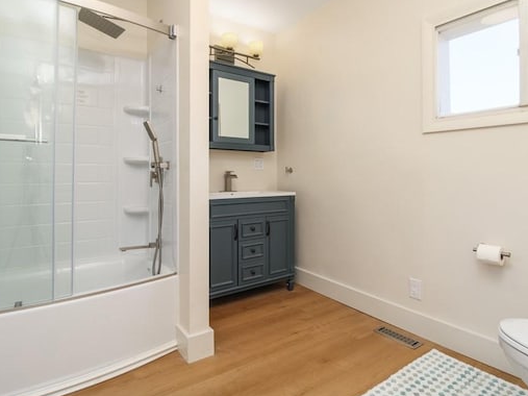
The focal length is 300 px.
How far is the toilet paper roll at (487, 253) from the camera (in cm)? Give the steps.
Edge pixels: (474, 253), (504, 258)
Physical size ≈ 16.0 cm
Size in pixels = sqrt((504 - 474)^2 + (258 - 253)^2) = 30 px
Distance = focal length * physical size / size in pixels = 300 * 16.0 / 30 = 160.0 cm
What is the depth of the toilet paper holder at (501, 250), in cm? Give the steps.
Edge pixels: (473, 247), (511, 255)
Physical size ≈ 20.4 cm
Size in pixels = sqrt((511 - 473)^2 + (255 - 247)^2) = 39 px
Distance = focal length * physical size / size in pixels = 300 * 20.4 / 39 = 156.9 cm
